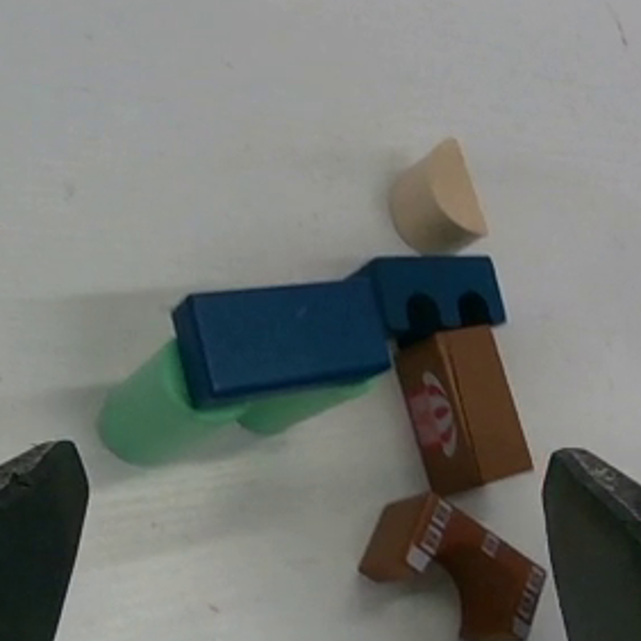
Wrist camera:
If the arm must stay on the far side of the blue block at (280, 335) from the brown arch, which side of the blue block at (280, 335) should it be on, right or left?
Answer:
Left
If the image is split into two equal columns numbered 0 and 1 from the right, which holds the brown arch, column 0 or column 1?
Answer:
Column 0
On the horizontal interval spanning the centers of the brown brick at (460, 408) and the blue block at (280, 335), which end, right or left, is the brown brick at (460, 408) at?
Answer:
Right
